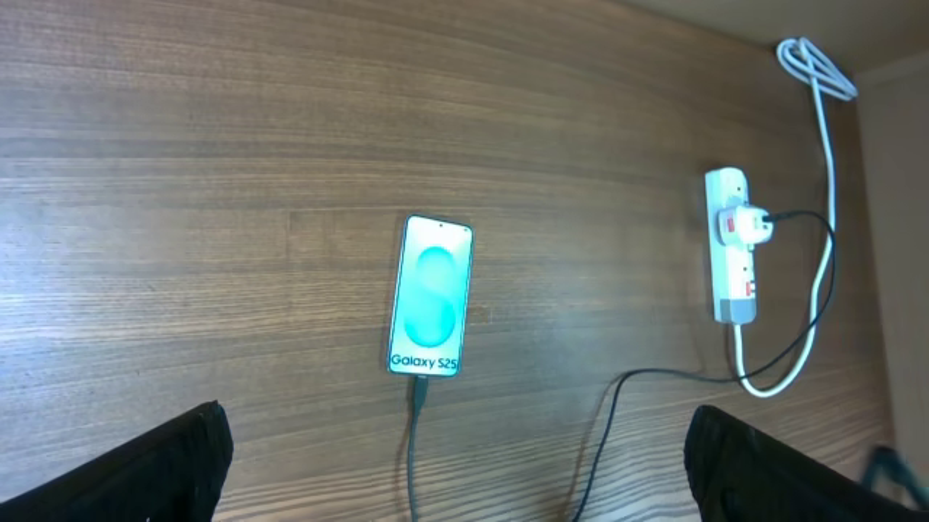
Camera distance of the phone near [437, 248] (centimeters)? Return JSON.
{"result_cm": 44.7}
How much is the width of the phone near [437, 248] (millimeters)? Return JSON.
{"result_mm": 69}
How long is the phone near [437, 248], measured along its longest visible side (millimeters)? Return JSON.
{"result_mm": 143}
